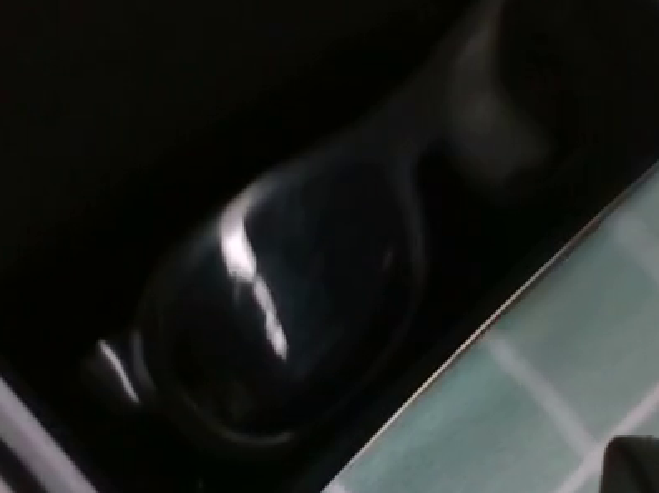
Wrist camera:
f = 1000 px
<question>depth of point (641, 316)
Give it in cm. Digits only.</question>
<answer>20.4</answer>
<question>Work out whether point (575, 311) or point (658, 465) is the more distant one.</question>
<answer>point (575, 311)</answer>
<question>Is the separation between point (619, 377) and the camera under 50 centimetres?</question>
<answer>yes</answer>
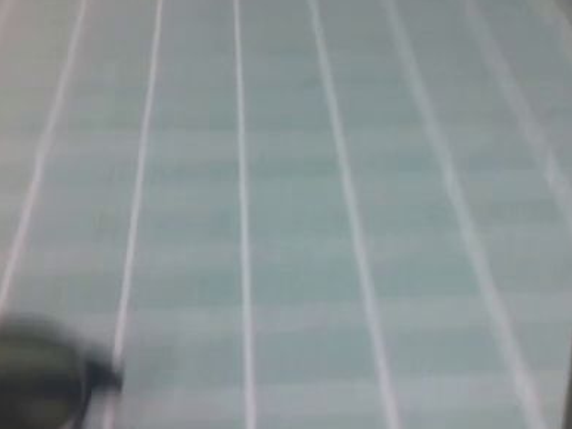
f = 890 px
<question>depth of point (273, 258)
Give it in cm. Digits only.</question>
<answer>38.2</answer>
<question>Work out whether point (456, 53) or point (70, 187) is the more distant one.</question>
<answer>point (456, 53)</answer>
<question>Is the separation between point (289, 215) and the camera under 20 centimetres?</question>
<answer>no</answer>
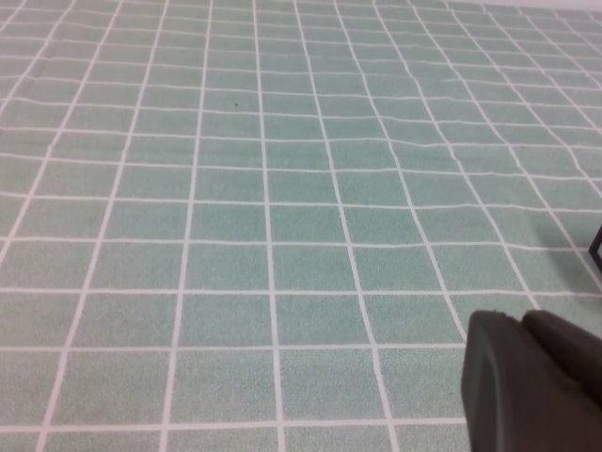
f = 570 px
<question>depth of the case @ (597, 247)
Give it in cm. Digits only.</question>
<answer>38.4</answer>
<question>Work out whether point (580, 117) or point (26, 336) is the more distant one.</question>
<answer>point (580, 117)</answer>
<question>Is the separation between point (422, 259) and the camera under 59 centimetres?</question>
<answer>yes</answer>
